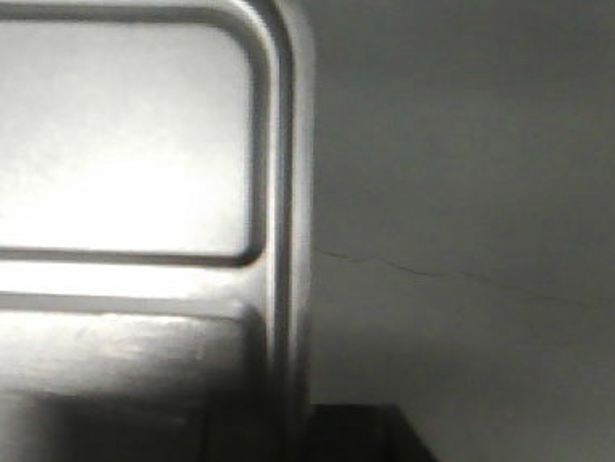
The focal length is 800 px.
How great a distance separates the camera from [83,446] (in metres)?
0.12

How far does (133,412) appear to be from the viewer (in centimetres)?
12.2

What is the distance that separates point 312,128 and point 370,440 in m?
0.04

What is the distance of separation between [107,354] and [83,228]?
2.0 cm

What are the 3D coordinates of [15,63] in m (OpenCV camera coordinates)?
(-0.043, -0.025, 0.118)

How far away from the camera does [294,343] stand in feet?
0.38

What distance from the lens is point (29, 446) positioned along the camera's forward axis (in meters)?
0.12

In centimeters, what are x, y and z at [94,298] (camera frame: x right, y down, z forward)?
(-3.3, 1.0, 12.1)

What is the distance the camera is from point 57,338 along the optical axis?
12.3 centimetres

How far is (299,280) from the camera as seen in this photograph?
0.377 feet

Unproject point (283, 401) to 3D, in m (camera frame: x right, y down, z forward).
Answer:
(-0.003, 0.024, 0.113)

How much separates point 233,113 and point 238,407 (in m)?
0.04

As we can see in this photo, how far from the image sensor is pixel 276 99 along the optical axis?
11.3cm

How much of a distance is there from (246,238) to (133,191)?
0.72 inches

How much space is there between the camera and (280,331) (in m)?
0.12

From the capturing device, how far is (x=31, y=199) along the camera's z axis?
12.0 centimetres

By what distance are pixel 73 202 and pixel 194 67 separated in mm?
27
